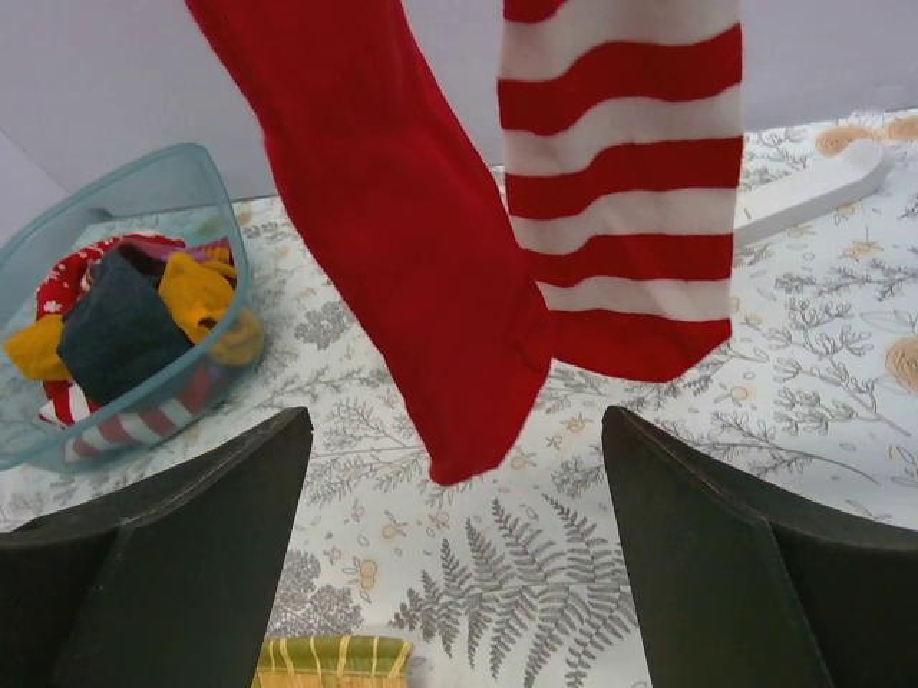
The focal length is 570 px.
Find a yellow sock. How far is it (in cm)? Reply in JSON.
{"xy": [30, 347], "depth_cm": 43.2}
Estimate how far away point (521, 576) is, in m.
0.300
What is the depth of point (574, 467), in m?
0.327
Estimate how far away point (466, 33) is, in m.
0.464
